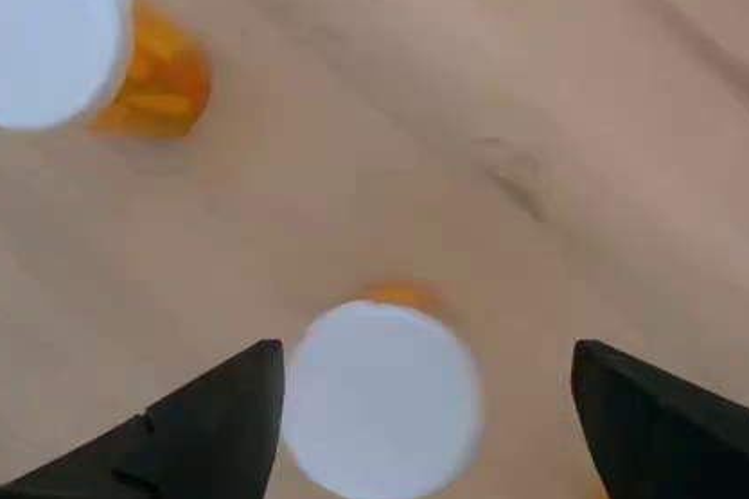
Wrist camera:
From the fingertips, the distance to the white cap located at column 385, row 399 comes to 2 centimetres.
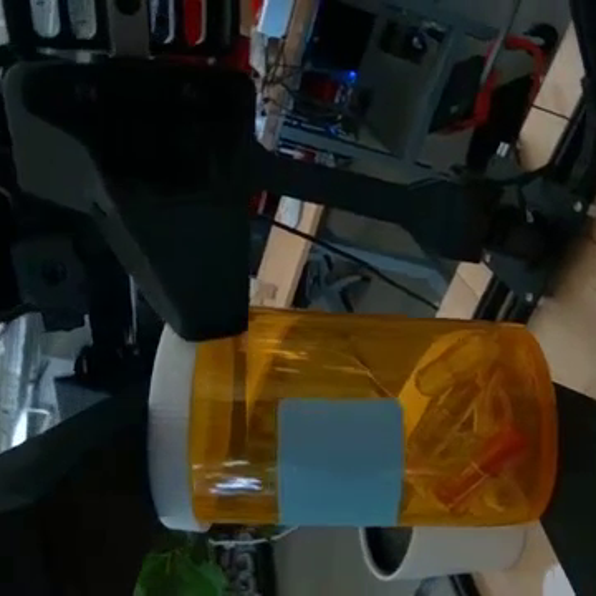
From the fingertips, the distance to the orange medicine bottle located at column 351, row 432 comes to 2 centimetres.
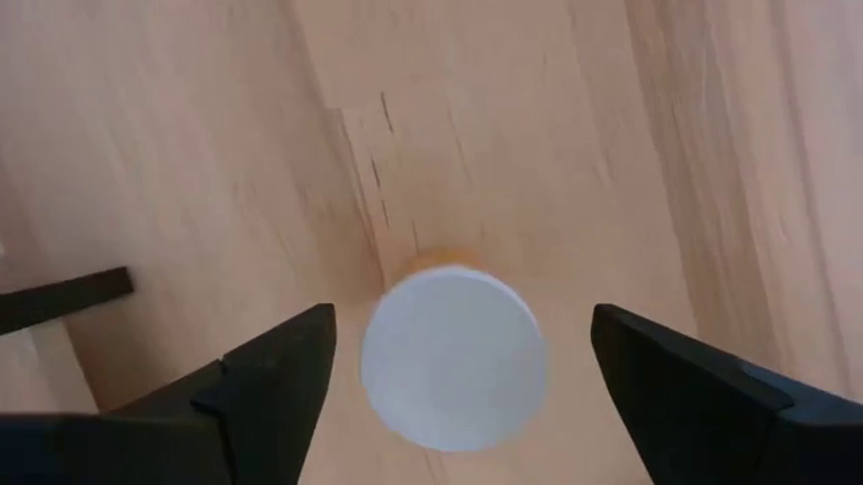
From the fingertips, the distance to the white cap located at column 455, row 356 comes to 1 centimetre.
